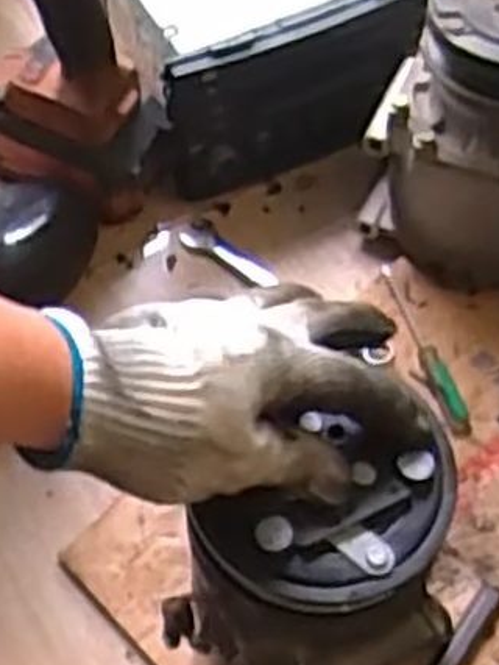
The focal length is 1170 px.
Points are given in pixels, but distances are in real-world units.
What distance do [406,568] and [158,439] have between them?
12.5 centimetres

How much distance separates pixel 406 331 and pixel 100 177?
228 mm

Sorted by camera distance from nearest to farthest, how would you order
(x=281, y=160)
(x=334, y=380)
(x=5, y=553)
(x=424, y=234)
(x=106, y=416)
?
(x=106, y=416) < (x=334, y=380) < (x=5, y=553) < (x=424, y=234) < (x=281, y=160)

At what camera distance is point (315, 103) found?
0.826 metres

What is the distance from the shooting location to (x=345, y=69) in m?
0.817

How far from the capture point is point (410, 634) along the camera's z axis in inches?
21.36

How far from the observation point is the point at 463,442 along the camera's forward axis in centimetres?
74.3

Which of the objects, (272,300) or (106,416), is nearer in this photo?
(106,416)

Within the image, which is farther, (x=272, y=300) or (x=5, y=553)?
(x=5, y=553)

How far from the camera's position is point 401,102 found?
2.448 feet

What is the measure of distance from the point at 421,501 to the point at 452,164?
0.273 m

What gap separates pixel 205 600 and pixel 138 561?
0.139 m

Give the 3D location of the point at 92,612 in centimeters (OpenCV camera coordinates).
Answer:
(-9.1, 16.2, 68.0)

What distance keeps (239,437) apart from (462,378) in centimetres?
34.2

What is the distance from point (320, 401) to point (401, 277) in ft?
1.119

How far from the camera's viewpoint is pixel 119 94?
76.3cm

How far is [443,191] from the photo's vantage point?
0.727m

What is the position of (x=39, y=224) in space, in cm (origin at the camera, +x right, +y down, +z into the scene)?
(-14.2, -7.4, 78.1)

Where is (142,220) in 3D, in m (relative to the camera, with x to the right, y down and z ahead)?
(-0.076, -0.080, 0.825)

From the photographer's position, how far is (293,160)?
860 mm

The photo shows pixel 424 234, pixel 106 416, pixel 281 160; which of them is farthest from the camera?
pixel 281 160

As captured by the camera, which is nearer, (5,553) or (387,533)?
(387,533)

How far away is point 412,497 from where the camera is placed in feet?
1.646
